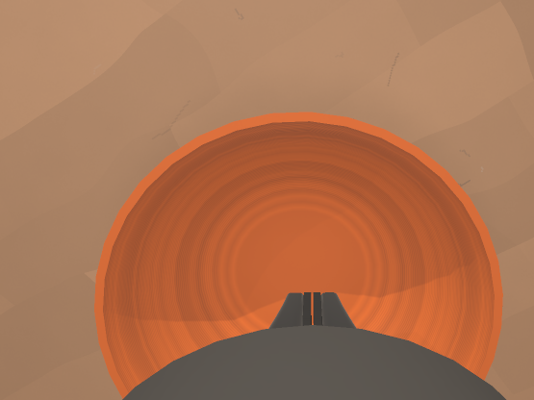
The spot at pixel column 419, row 236 sideways from the fingers: how far? Measure in metres. Roughly is fine. -> 0.04 m to the right
What is the distance that the fingertips are from the bowl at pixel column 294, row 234? Measure in metres. Roughly is fine. -> 0.05 m
What's the end-effector-frame vertical offset between the gripper's line and the spot at pixel column 334, row 103? Measure in metres. Roughly is fine. -> 0.07 m up
Robot, how far forward along the gripper's axis is the spot at pixel column 419, row 236 from your fingertips? Measure in metres. Roughly is fine. -> 0.03 m
Figure out whether the spot at pixel column 397, row 282 lies left or right of the hand. -> right
